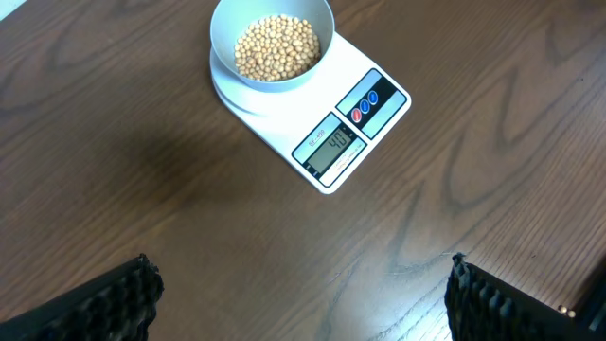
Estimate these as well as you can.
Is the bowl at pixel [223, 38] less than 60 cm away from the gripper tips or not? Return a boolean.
true
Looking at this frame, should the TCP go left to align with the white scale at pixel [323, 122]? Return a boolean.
false
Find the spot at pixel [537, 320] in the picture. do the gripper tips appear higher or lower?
higher
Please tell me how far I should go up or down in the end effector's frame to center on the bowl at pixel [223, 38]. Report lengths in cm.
up 5.6 cm
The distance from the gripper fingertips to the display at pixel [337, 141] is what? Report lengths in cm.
about 25.6 cm
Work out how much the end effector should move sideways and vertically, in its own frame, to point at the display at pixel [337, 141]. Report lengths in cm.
right 3.6 cm, down 4.8 cm
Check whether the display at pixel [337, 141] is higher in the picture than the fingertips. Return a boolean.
true
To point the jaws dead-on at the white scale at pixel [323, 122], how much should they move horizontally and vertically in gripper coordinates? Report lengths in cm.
right 2.0 cm, down 3.0 cm
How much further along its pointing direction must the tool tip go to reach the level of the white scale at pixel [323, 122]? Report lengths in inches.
about 10.2 in
